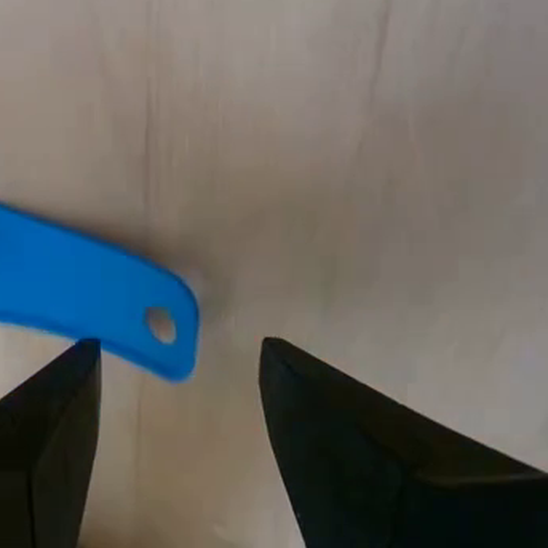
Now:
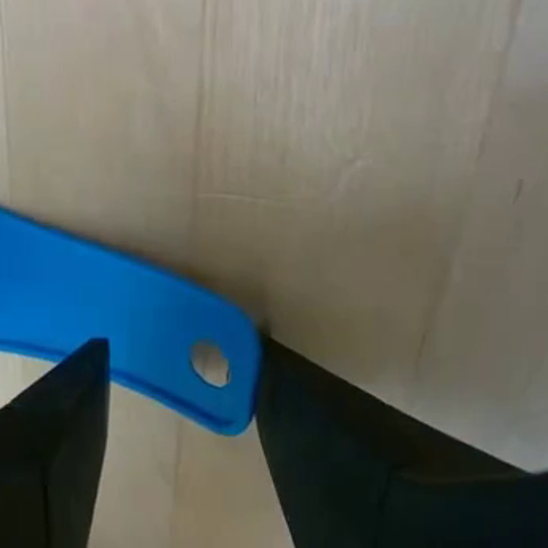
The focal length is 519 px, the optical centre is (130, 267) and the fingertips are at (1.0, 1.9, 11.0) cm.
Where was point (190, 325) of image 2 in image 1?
[144, 295]
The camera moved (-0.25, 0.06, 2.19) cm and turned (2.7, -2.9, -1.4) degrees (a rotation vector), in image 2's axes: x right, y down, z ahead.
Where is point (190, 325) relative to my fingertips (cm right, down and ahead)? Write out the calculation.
Same point in image 1: (144, 295)
Lens distortion: small, but there's too little parallax to triangulate reliably
Depth ≈ 10.7 cm
Right of the camera = (x − centre x) × depth ÷ focal length = (190 − 130) × 10.7 ÷ 519 = 1.2 cm
Down from the camera = (y − centre y) × depth ÷ focal length = (325 − 267) × 10.7 ÷ 519 = 1.2 cm
From the fingertips = (right, down, depth) − fingertips = (1.2, 1.2, 10.7) − (1.0, 1.9, 11.0) = (0.2, -0.7, -0.3) cm
Between the fingers? yes
